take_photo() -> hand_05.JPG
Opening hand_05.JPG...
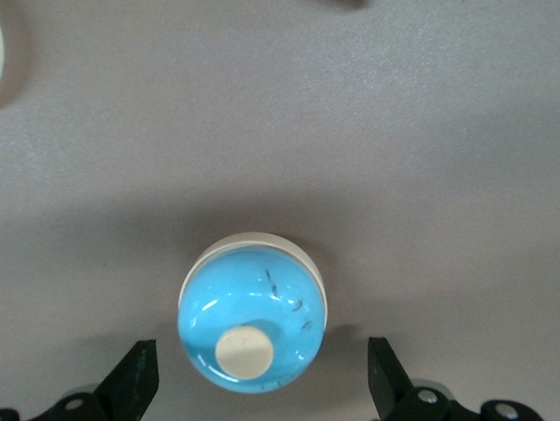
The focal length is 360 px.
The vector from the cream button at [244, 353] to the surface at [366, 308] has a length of 66mm.
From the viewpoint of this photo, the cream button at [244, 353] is 116mm away.
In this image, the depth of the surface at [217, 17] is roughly 141mm.
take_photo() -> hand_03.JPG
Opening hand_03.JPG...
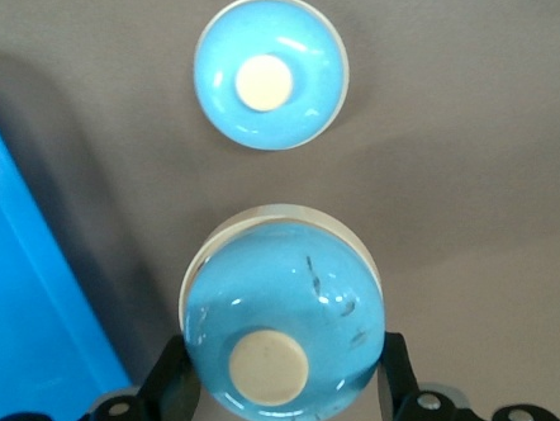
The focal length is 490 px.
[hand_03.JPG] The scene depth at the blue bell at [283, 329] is 121mm.
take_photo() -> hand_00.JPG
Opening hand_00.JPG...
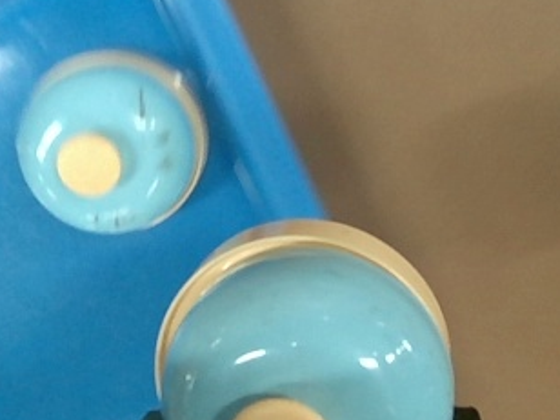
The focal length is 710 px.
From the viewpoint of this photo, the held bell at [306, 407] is 118mm away.
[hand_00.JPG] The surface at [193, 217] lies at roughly 274mm from the camera.
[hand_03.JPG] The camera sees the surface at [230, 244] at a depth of 133mm.
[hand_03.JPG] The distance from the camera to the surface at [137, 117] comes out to 220mm.
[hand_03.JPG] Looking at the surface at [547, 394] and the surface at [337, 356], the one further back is the surface at [547, 394].
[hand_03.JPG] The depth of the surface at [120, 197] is 233mm.
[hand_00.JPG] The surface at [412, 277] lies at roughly 134mm from the camera.
